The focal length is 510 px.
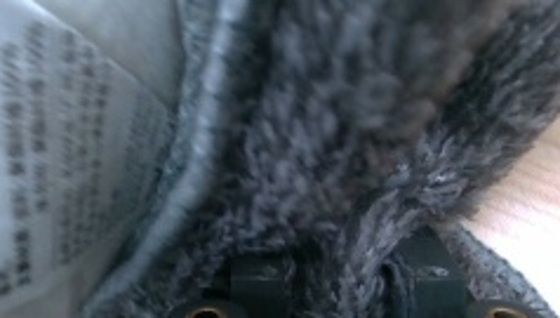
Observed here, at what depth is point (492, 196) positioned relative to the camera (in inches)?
4.86

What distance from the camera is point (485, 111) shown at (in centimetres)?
8.2

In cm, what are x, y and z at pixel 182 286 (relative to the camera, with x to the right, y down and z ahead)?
(-1.7, 2.2, 8.7)

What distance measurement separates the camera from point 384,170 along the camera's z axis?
8.0 cm

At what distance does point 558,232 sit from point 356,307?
0.216 feet

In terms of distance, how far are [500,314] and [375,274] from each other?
0.062ft

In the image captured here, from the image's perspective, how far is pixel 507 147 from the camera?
87mm

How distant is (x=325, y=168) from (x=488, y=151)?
0.098 ft

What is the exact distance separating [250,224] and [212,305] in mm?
16

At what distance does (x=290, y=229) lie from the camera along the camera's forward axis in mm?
82

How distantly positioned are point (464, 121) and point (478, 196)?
0.036 metres

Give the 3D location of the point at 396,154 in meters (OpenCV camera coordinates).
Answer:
(0.018, -0.001, 0.079)

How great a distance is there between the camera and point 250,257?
0.082 meters

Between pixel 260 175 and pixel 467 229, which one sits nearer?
pixel 260 175

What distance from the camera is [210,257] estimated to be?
0.280 ft

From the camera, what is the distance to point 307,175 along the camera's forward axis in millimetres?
78

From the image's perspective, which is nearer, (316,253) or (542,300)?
(316,253)

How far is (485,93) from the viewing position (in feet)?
0.311

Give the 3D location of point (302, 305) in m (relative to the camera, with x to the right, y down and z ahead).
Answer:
(0.004, 0.024, 0.082)
